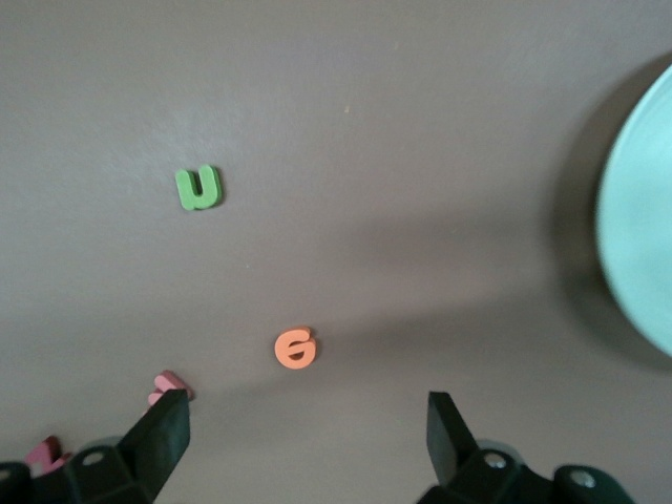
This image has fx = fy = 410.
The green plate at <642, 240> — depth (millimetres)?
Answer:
Close to 232 mm.
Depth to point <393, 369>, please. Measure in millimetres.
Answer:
The depth is 261 mm.
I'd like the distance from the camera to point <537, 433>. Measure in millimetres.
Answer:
It's roughly 263 mm from the lens.
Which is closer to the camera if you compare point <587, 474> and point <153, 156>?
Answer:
Point <587, 474> is closer to the camera.
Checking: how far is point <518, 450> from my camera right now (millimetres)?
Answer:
266 mm or so.
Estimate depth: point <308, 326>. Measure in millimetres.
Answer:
I'd estimate 259 mm.
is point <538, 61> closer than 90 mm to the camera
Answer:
no
